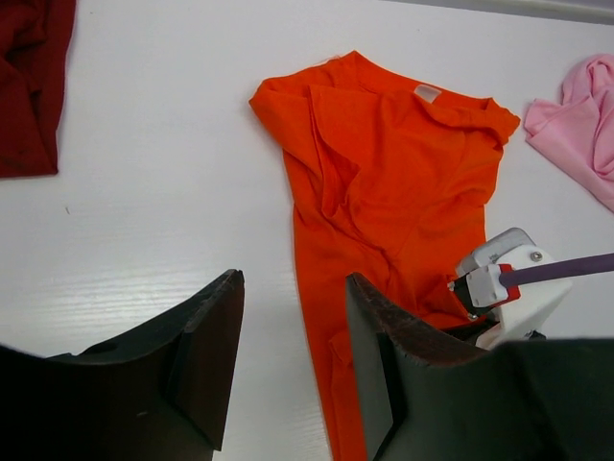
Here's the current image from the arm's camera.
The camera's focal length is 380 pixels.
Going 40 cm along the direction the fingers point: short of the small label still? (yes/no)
No.
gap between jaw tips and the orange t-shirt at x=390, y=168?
Approximately 25.9 cm.
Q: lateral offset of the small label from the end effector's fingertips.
Right: 13.6 cm.
